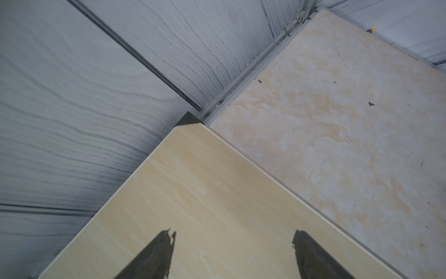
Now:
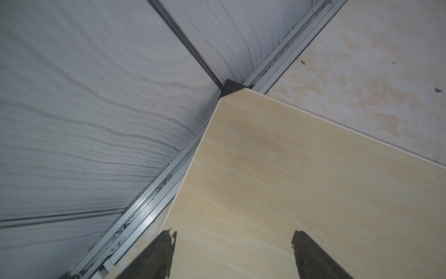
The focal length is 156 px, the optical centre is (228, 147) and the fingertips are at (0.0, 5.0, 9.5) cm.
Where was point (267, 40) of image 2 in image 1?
[231, 63]
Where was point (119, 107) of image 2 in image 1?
[84, 109]
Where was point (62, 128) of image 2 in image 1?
[29, 122]
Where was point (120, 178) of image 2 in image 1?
[88, 177]
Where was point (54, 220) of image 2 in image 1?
[17, 212]
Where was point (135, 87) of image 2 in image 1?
[98, 93]
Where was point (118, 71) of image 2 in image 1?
[80, 79]
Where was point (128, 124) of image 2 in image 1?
[93, 125]
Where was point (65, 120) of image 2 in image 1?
[32, 115]
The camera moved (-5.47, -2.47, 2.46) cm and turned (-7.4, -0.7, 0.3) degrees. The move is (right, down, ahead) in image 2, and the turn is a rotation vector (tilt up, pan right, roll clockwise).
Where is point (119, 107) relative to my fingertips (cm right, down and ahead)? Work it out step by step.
In image 1: (84, 109)
Lens distortion: small
Without the rotation = (84, 109) rotated by (7.4, 0.7, -0.3) degrees = (81, 88)
Disparity in x = 81 − 119 = -38 px
Pixels from centre = 81 − 228 = -147 px
Depth = (focal length × move right − pixels from centre × move ahead) ÷ disparity = (156 × (-5.47) − (-147) × 2.46) ÷ (-38) = (-853.32 − (-361.62)) ÷ (-38) = -491.7 ÷ (-38) = 12.9 cm
Right of the camera ≈ -9.0 cm
Down from the camera ≈ -3.1 cm
From the fingertips = (right, down, depth) − fingertips = (-9.0, -3.1, 12.9) − (0.0, 5.0, 9.5) = (-9.0, -8.1, 3.4) cm
If I closed now, would that point be between the fingertips? no
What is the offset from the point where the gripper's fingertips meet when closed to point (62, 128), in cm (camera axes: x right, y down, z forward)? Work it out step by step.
In image 1: (29, 122)
Lens distortion: small
Without the rotation = (29, 122) rotated by (7.4, 0.7, -0.3) degrees = (28, 102)
Disparity in x = 28 − 62 = -34 px
Pixels from centre = 28 − 228 = -200 px
Depth = (focal length × move right − pixels from centre × move ahead) ÷ disparity = (156 × (-5.47) − (-200) × 2.46) ÷ (-34) = (-853.32 − (-492)) ÷ (-34) = -361.32 ÷ (-34) = 10.6 cm
Right of the camera = (x − centre x) × depth ÷ focal length = (62 − 228) × 10.6 ÷ 156 = -11.3 cm
Down from the camera = (y − centre y) × depth ÷ focal length = (128 − 147) × 10.6 ÷ 156 = -1.3 cm
From the fingertips = (right, down, depth) − fingertips = (-11.3, -1.3, 10.6) − (0.0, 5.0, 9.5) = (-11.3, -6.3, 1.1) cm
If I closed now, would that point be between the fingertips? no
